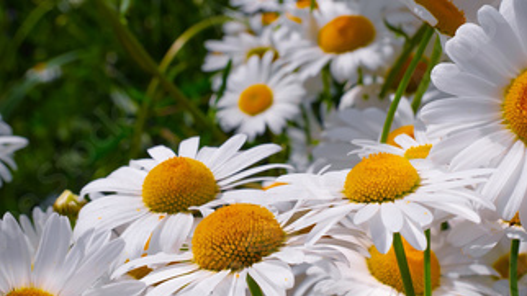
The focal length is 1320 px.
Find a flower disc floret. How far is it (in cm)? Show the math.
Location: (236, 237)
Opposite edges: (192, 251), (280, 226)
Size in pixels = sqrt((280 - 192)^2 + (251 - 226)^2) = 91 px
Physical size ≈ 2.0 cm
Depth = focal length * physical size / size in pixels = 1320 * 2.0 / 91 = 29.0 cm
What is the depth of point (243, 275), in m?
0.28
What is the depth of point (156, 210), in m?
0.31
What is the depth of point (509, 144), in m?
0.29
